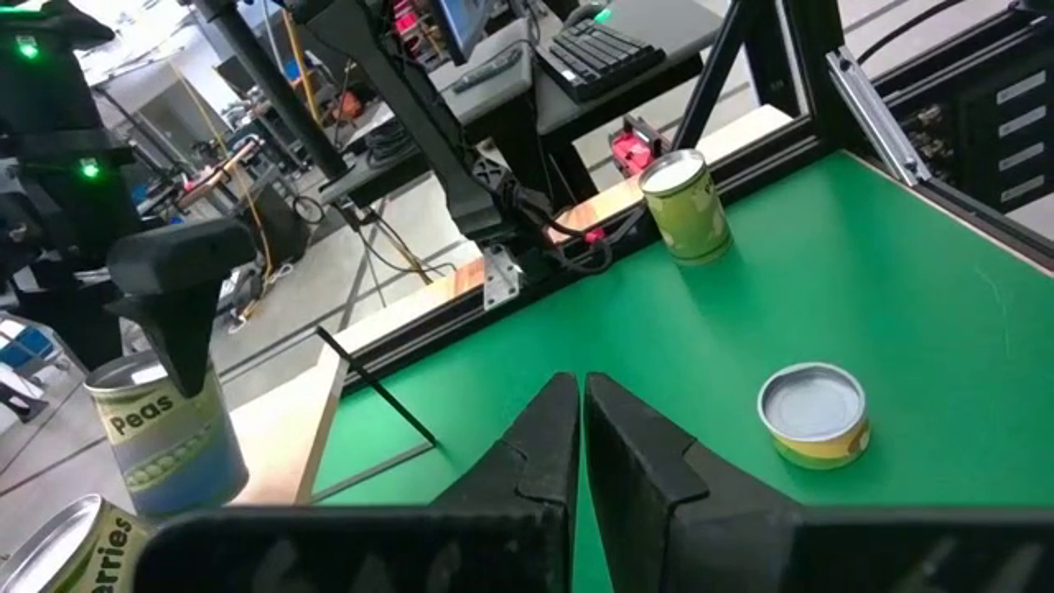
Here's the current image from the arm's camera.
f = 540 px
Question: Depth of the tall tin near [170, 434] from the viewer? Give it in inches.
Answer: 12.8 inches

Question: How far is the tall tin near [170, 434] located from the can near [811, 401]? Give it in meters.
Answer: 0.407 meters

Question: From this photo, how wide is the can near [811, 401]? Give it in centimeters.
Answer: 6.1 centimeters

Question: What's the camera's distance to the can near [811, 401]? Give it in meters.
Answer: 0.350 meters

